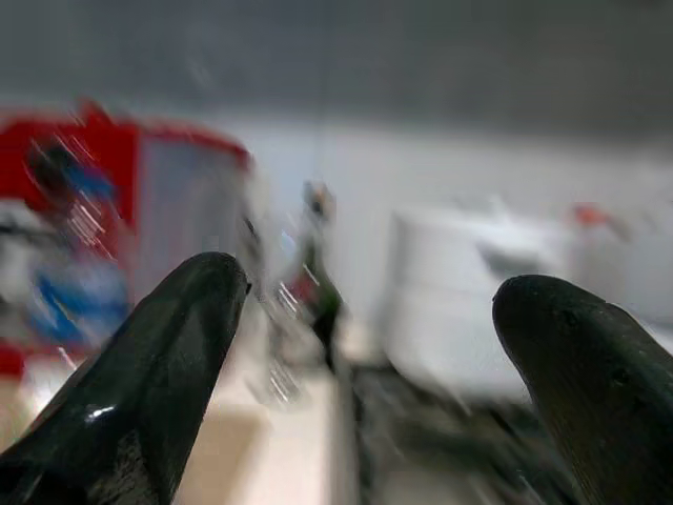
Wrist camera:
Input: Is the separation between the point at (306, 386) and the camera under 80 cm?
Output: Yes.
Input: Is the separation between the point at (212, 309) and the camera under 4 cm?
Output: No.
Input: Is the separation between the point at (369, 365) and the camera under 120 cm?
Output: Yes.
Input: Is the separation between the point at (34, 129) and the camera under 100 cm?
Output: Yes.
